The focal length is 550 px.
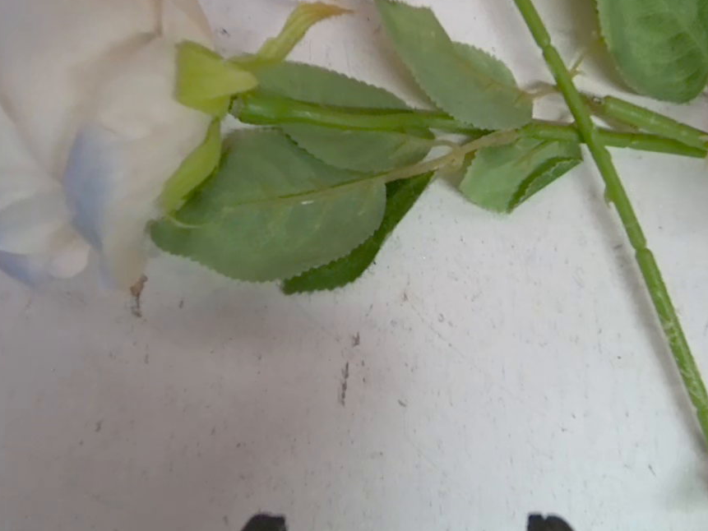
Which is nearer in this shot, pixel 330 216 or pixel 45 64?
pixel 45 64

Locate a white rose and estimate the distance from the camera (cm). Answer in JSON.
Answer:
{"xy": [54, 76], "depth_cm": 9.1}

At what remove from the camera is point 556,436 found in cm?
15.9

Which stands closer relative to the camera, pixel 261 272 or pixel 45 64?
pixel 45 64

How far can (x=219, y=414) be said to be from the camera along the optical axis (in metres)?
0.140

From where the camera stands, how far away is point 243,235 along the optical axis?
13.4 cm

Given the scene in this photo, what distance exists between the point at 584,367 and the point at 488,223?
0.050m

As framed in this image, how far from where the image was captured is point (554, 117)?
6.99 inches

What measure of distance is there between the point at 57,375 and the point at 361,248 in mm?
76

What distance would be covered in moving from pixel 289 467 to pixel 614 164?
0.452 feet

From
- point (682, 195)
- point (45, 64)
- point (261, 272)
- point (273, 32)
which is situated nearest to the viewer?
point (45, 64)

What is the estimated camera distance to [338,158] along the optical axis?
14.5 centimetres

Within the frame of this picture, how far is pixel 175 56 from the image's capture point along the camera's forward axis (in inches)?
4.05

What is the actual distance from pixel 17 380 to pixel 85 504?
0.030 metres

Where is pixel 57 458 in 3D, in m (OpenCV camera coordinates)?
(-0.065, 0.040, 0.131)

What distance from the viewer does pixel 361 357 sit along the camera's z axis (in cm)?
15.0

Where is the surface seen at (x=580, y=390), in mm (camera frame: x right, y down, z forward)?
(69, 35, 164)

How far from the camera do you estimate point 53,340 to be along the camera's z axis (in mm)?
134
